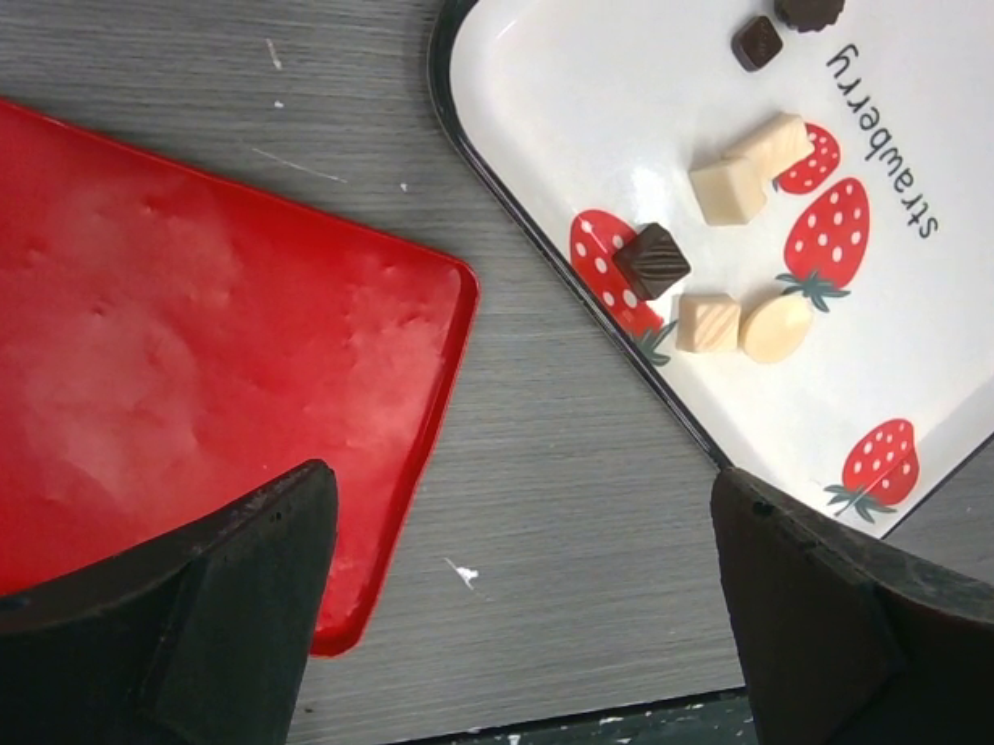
Let's figure out how wide the chocolate @ column 655, row 267 is. about 2.7 cm
Give the depth of the tray @ column 592, row 92 relative to the camera. about 29.4 cm
